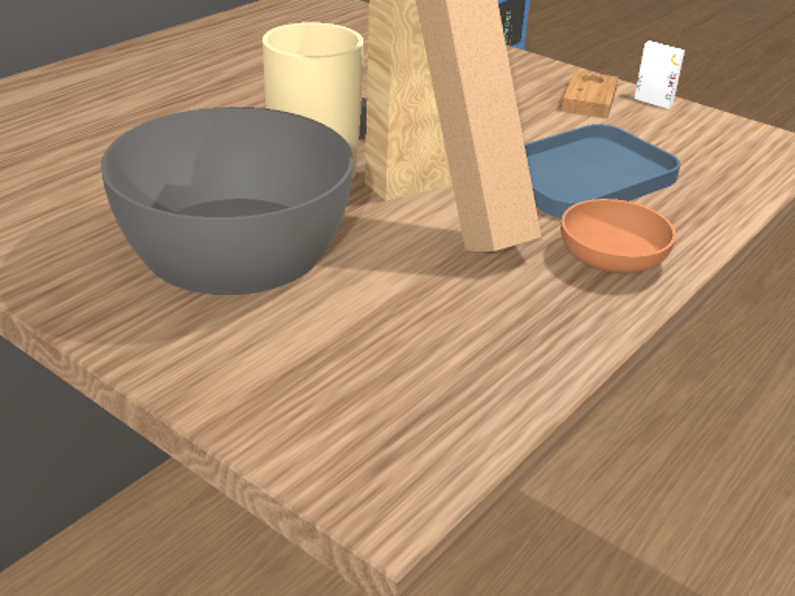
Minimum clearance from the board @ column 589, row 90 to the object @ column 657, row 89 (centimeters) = 2.1 cm
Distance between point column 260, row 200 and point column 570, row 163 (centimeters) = 29.2 cm
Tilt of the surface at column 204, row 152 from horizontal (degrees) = 75 deg
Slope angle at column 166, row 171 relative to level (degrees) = 72 deg
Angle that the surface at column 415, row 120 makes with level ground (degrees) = 90 deg
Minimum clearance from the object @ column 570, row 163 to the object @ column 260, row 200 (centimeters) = 16.3 cm
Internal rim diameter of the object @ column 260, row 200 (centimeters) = 17.9 cm
